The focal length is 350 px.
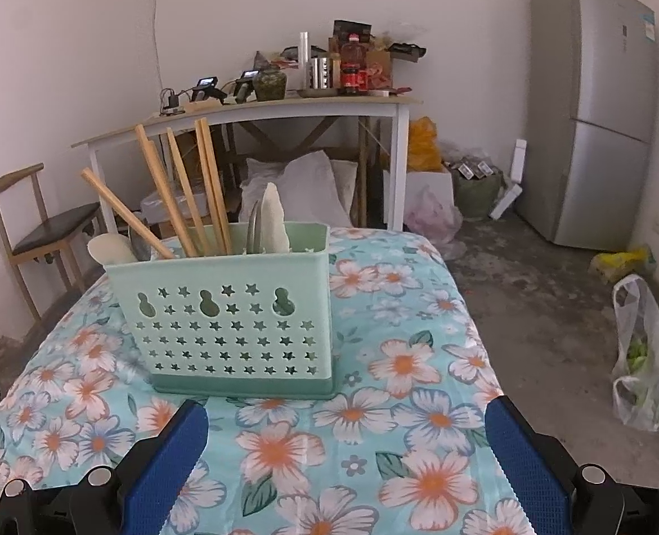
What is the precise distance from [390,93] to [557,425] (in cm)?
135.5

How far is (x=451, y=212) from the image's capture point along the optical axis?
1585 mm

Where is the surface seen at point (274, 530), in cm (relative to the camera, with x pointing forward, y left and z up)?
(17.8, 3.9, -17.2)

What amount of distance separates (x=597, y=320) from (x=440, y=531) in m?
1.358

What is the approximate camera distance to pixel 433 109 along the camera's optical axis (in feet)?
6.257

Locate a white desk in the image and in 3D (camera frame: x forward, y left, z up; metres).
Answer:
[249,113], at (0.915, 0.232, 0.448)

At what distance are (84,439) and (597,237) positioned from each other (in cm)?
223.3

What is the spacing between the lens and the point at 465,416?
0.805ft

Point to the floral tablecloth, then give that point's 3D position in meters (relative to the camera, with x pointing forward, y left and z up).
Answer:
[339, 490], at (0.205, -0.005, -0.155)

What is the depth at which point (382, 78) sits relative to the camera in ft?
5.109

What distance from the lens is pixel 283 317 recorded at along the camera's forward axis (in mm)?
251

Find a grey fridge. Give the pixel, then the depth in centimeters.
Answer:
[598,108], 121.8 centimeters

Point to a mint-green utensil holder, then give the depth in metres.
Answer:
[232, 322], 0.256 metres

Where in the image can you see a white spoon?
[111, 248]

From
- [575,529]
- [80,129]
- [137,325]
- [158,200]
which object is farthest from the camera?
[80,129]

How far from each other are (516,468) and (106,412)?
0.331m

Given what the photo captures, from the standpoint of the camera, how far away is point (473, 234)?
69.45 inches

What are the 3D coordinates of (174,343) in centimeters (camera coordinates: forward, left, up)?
(26.9, 13.3, -6.1)

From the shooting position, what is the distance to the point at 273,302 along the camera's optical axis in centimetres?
24.4

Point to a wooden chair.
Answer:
(41, 220)

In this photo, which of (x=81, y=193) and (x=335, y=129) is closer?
(x=81, y=193)

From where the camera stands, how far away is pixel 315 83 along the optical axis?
1.221 metres

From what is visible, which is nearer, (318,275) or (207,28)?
(318,275)
